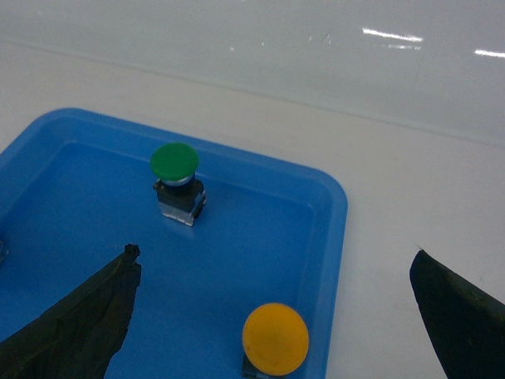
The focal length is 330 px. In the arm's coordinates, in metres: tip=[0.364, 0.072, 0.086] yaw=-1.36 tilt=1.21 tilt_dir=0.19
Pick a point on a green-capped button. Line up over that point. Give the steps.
Green-capped button: pixel (174, 164)
Where the gripper would land: (252, 352)
Offset right in the picture: about -0.063 m
Offset up in the picture: about 0.138 m
Picture right, in the arm's axes = (cos(yaw), sin(yaw)) = (cos(-1.36), sin(-1.36)) = (0.209, -0.978)
Picture up, in the arm's axes = (-sin(yaw), cos(yaw)) = (0.978, 0.209)
Move = offset right * picture right + offset up * picture up = -0.063 * (0.209, -0.978) + 0.138 * (0.978, 0.209) = (0.122, 0.090) m
Target = tip + move = (0.364, 0.072) + (0.122, 0.090) = (0.486, 0.162) m
Distance to move = sqrt(0.122^2 + 0.090^2) = 0.152 m
Lined up before the move (within 0.02 m)? 0.152 >= 0.02, so no
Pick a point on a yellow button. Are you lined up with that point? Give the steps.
Yellow button: pixel (274, 340)
Where the gripper would land: (252, 352)
Offset right in the picture: about 0.014 m
Offset up in the picture: about 0.007 m
Picture right, in the arm's axes = (cos(yaw), sin(yaw)) = (cos(-1.36), sin(-1.36)) = (0.209, -0.978)
Picture up, in the arm's axes = (-sin(yaw), cos(yaw)) = (0.978, 0.209)
Move = offset right * picture right + offset up * picture up = 0.014 * (0.209, -0.978) + 0.007 * (0.978, 0.209) = (0.010, -0.012) m
Target = tip + move = (0.364, 0.072) + (0.010, -0.012) = (0.374, 0.060) m
Distance to move = sqrt(0.010^2 + (-0.012)^2) = 0.016 m
Lined up (within 0.02 m)? 0.016 < 0.02, so yes
